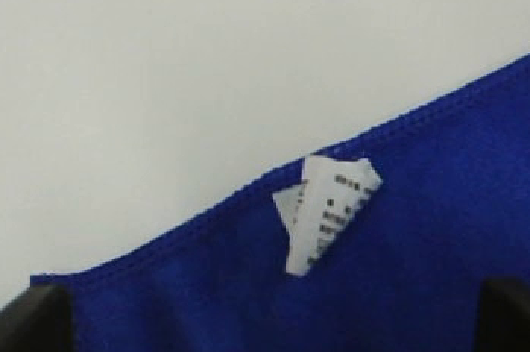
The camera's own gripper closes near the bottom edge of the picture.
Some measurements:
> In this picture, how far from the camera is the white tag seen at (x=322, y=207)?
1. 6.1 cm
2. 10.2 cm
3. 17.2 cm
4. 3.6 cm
3. 17.2 cm
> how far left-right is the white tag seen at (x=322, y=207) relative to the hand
1.3 cm to the right
